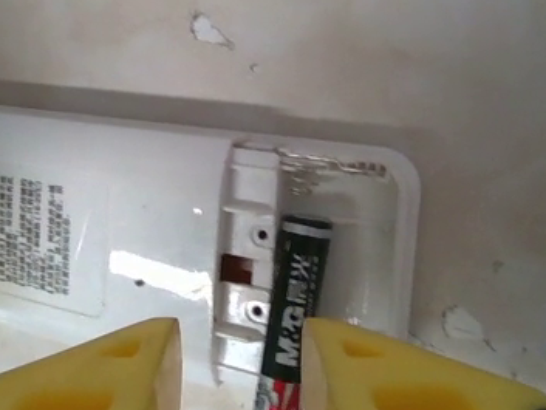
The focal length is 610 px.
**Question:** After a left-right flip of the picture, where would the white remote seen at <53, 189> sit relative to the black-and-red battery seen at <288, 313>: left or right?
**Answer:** Right

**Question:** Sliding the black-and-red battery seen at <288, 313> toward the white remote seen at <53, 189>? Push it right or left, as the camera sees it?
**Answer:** Left

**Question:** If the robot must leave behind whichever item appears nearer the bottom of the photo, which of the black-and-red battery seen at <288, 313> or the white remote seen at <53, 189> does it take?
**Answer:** The white remote

